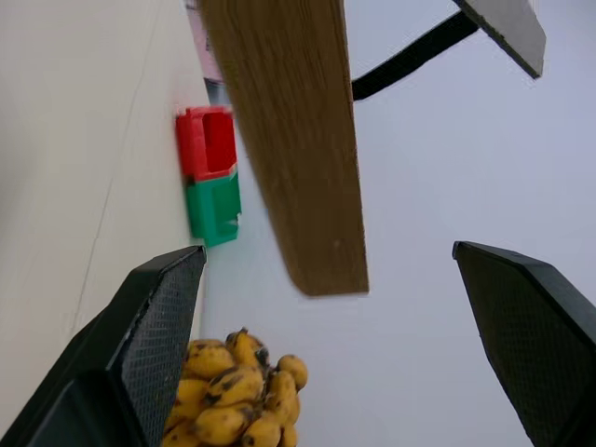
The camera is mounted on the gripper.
What's the distance to the spot at (x=107, y=206) from the camera position, in centimeters? Just the number.
29.5
What's the distance to the spot at (x=133, y=338) from the camera position, in centimeters? Just the number.
6.1
What's the distance to the spot at (x=569, y=348) from the camera position, in centimeters? Just the number.
6.2
What's the distance to the spot at (x=130, y=326) from the camera position, in centimeters? Just the number.
6.2
What's the distance to the spot at (x=83, y=329) from the camera position, in centimeters? Just the number.
6.8
What's the distance to the spot at (x=197, y=260) from the camera position, in centimeters? Just the number.
9.9
What depth does the camera see the spot at (x=178, y=358) at, in centimeters? Just the number.
8.1
